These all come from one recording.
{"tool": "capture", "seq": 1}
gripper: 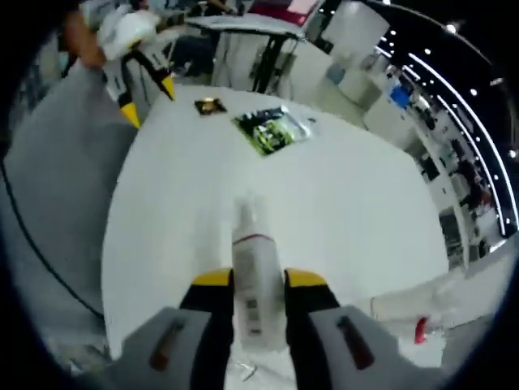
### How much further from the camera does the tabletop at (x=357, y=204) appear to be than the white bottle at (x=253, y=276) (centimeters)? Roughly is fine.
That's about 21 cm.

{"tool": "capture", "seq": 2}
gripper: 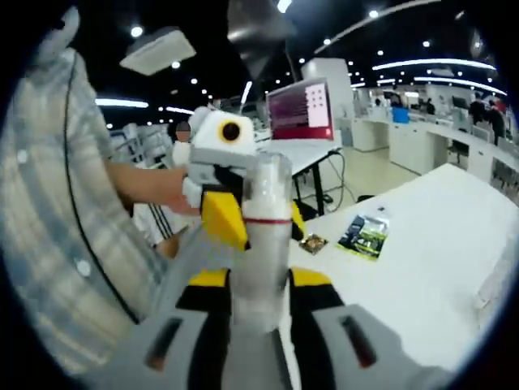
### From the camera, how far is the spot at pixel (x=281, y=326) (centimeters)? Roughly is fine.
It's 23 cm away.

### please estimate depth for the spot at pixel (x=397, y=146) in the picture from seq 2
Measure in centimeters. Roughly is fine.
Somewhere near 201 cm.

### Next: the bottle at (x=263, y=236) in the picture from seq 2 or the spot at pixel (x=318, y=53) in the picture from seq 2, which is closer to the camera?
The bottle at (x=263, y=236) in the picture from seq 2 is closer to the camera.

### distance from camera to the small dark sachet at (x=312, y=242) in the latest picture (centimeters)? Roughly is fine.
Looks like 41 cm.

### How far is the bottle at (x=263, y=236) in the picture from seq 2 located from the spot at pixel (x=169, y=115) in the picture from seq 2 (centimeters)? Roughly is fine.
~589 cm

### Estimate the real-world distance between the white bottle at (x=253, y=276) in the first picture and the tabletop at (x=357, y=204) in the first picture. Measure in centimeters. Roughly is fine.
Approximately 29 cm.

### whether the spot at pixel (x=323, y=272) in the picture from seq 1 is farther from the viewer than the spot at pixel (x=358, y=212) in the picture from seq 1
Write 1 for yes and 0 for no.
0

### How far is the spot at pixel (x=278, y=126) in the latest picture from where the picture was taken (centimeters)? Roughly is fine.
That's 67 cm.

